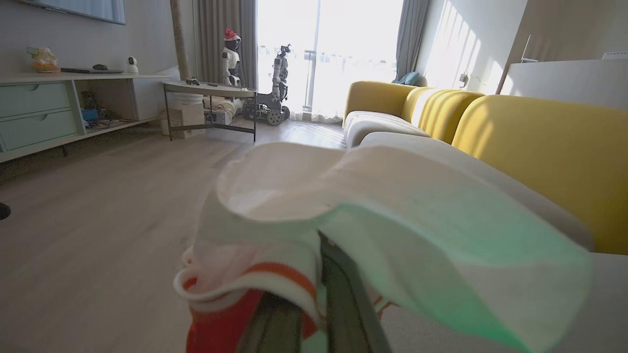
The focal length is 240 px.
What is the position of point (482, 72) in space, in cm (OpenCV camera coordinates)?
(136.6, -83.6, 194.0)

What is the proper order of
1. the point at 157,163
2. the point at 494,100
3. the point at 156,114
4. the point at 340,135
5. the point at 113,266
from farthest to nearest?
the point at 340,135, the point at 156,114, the point at 157,163, the point at 494,100, the point at 113,266

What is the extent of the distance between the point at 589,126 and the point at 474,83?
1435 mm

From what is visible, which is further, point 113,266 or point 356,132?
point 356,132

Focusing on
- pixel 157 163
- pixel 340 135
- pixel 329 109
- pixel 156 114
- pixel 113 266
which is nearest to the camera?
pixel 113 266

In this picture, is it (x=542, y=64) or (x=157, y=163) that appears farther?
(x=157, y=163)

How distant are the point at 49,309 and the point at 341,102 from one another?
3.80 meters

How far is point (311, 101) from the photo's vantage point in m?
3.94

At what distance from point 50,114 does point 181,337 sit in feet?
5.17

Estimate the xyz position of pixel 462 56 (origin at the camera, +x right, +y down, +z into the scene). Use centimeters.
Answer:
(142.4, -114.8, 229.8)

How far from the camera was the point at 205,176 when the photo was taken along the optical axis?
158.5cm

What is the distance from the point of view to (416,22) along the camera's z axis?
3418 mm

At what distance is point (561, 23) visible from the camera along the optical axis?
1.56 metres

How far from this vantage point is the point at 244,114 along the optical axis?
11.992 feet

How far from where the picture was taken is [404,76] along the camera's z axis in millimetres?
3655

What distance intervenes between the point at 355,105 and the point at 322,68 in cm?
125.1

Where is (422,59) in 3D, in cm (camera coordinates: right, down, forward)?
(151.0, -162.3, 335.5)

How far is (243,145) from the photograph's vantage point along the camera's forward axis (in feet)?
7.58

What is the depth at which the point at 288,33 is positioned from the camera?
11.972 feet

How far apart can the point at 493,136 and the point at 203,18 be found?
3.70 m

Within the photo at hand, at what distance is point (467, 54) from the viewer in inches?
87.22

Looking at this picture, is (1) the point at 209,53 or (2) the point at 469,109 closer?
(2) the point at 469,109

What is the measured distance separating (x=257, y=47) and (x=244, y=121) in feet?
3.86
